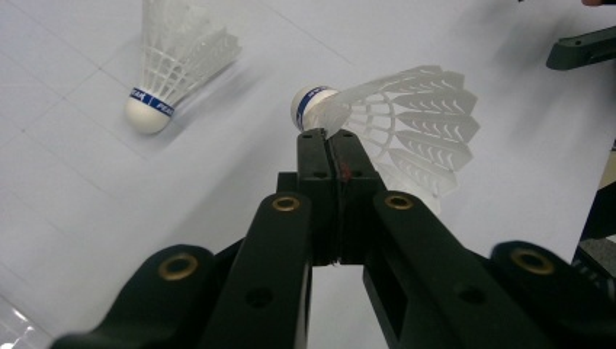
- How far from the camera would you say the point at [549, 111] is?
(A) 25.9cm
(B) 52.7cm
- A
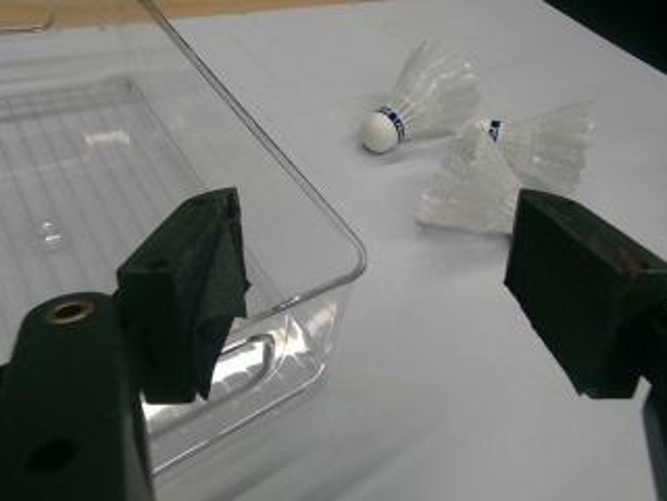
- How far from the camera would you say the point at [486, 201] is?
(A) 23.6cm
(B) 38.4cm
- A
